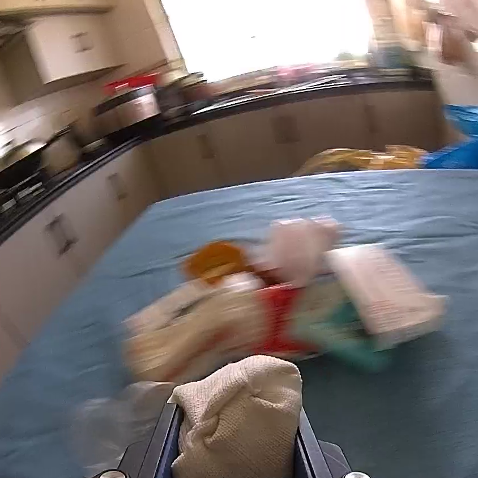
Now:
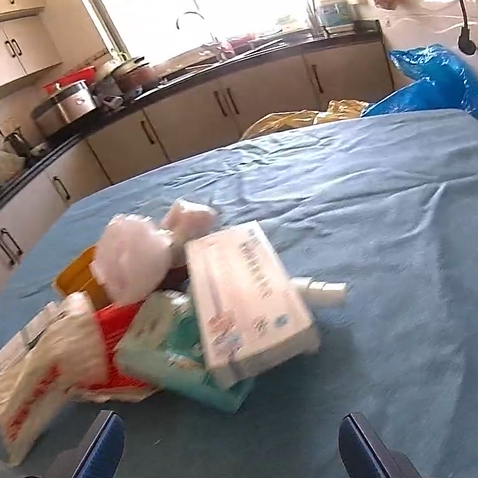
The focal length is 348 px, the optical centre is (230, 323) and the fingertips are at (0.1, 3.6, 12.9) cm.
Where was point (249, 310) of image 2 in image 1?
[399, 300]
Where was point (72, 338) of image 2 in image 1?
[244, 308]
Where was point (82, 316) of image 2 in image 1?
[250, 292]
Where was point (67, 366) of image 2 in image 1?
[236, 330]
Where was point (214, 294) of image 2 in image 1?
[368, 287]
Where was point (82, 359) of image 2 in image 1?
[249, 326]
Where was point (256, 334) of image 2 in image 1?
[408, 315]
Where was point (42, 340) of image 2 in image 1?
[206, 308]
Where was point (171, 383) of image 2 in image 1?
[335, 348]
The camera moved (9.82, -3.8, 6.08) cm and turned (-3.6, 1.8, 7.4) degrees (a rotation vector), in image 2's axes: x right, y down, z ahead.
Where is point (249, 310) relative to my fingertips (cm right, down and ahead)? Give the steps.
In image 1: (399, 300)
Lens distortion: too large to triangulate
Estimated depth: about 16.8 cm
Right of the camera = (x - centre x) * depth / focal length = (249 - 230) * 16.8 / 348 = 0.9 cm
Down from the camera = (y - centre y) * depth / focal length = (310 - 323) * 16.8 / 348 = -0.6 cm
Offset = (right, down, depth) - fingertips = (0.9, -0.6, 16.8) - (0.1, 3.6, 12.9) = (0.8, -4.2, 3.9) cm
Is that point where the fingertips would close? no
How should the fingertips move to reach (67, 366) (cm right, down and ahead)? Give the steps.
In image 1: (236, 330)
Lens distortion: too large to triangulate
Estimated depth: about 19.9 cm
Right of the camera: about -10.2 cm
Down from the camera: about 2.7 cm
Offset = (right, down, depth) - fingertips = (-10.2, 2.7, 19.9) - (0.1, 3.6, 12.9) = (-10.3, -0.9, 7.0) cm
Is that point where the fingertips would close? no
